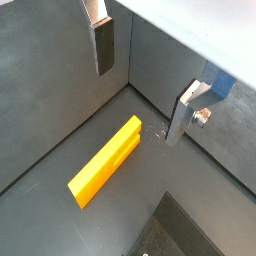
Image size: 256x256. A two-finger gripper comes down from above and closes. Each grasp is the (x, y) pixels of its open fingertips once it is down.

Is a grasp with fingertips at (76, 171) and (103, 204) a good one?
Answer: No

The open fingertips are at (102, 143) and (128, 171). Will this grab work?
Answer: Yes

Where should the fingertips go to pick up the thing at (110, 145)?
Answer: [[99, 149], [122, 175]]

